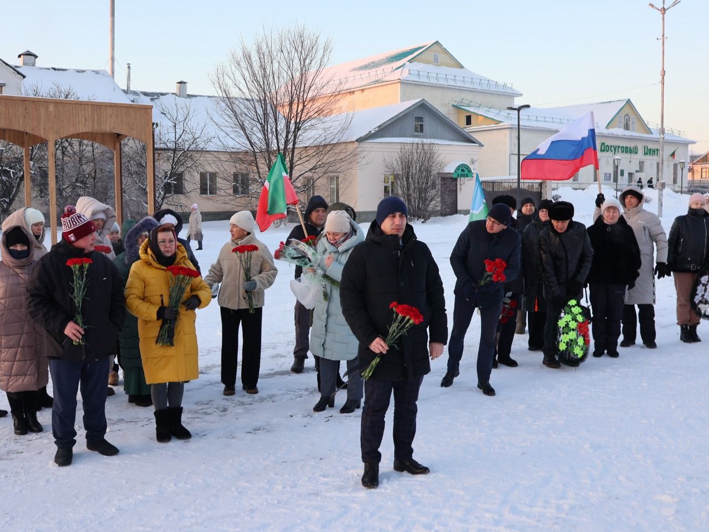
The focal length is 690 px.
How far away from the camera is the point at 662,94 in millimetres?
38794

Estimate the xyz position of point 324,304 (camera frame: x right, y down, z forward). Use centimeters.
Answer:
(-26, 34, 598)

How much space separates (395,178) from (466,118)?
59.0ft

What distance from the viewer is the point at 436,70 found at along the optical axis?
52790 mm

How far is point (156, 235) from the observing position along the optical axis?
5207 millimetres

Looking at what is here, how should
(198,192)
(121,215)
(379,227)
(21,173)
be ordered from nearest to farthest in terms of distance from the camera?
(379,227)
(121,215)
(21,173)
(198,192)

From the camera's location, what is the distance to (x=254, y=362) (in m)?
6.61

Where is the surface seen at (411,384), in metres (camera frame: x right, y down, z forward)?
(0.37, 0.76, 4.45)

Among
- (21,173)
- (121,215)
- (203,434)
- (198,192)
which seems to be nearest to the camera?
(203,434)

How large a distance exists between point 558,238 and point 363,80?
1919 inches

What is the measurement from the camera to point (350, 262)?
14.5 feet

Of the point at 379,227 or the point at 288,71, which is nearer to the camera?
the point at 379,227

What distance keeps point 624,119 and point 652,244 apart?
185 feet

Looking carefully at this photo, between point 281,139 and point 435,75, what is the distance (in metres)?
24.1

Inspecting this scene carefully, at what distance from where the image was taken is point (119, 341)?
607cm

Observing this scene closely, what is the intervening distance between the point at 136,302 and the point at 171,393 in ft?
2.47

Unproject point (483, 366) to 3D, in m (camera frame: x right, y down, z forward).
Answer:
(1.21, 0.95, 6.54)

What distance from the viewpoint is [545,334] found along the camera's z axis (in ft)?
25.0

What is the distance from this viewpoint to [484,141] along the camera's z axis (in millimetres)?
50578

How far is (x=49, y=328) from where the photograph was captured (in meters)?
4.67

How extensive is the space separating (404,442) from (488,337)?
2.28 meters

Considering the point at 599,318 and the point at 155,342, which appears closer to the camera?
the point at 155,342
